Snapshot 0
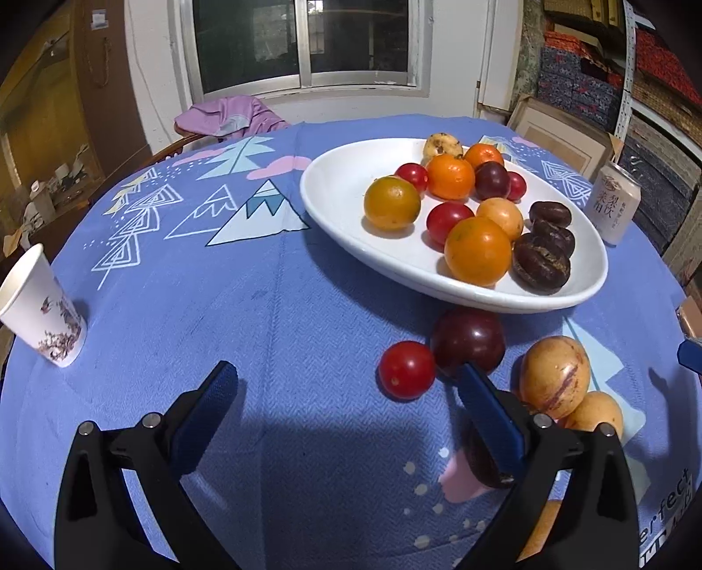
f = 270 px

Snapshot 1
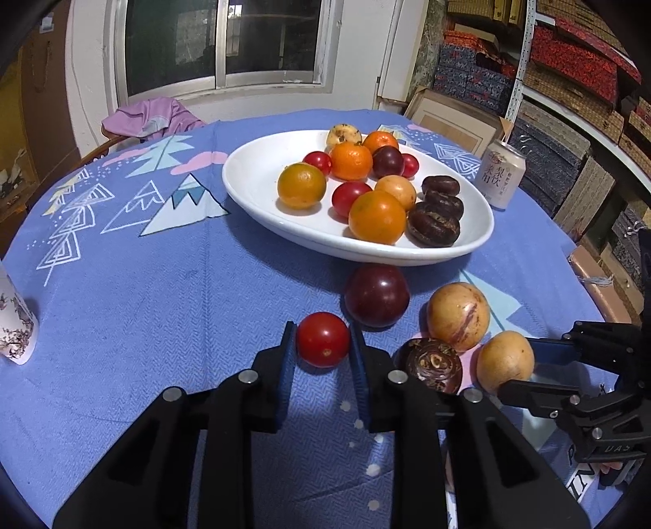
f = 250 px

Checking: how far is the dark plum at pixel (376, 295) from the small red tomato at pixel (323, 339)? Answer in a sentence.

The vector from the dark plum at pixel (376, 295) to the small red tomato at pixel (323, 339) has a length of 0.041m.

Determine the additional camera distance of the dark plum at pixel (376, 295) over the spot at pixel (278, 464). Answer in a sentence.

The dark plum at pixel (376, 295) is farther from the camera than the spot at pixel (278, 464) by 0.043m.

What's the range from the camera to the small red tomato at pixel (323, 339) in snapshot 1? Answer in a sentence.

The small red tomato at pixel (323, 339) in snapshot 1 lies at roughly 0.110m from the camera.

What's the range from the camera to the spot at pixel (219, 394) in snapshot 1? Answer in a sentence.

Relative to the camera, the spot at pixel (219, 394) in snapshot 1 sits at a depth of 0.068m.

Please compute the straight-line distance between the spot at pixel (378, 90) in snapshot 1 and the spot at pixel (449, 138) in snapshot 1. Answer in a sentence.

Measured point to point, the spot at pixel (378, 90) in snapshot 1 and the spot at pixel (449, 138) in snapshot 1 are 0.512m apart.

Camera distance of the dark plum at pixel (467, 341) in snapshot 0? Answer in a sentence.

The dark plum at pixel (467, 341) in snapshot 0 appears at a camera distance of 0.112m.

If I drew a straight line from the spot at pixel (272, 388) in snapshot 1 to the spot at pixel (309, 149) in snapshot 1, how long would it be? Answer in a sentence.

A string stretched from the spot at pixel (272, 388) in snapshot 1 to the spot at pixel (309, 149) in snapshot 1 would measure 0.287m.

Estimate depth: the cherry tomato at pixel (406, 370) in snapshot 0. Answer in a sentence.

The distance between the lens and the cherry tomato at pixel (406, 370) in snapshot 0 is 0.109m.

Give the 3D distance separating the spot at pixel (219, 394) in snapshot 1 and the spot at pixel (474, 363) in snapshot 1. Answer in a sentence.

The real-world distance between the spot at pixel (219, 394) in snapshot 1 and the spot at pixel (474, 363) in snapshot 1 is approximately 0.150m.

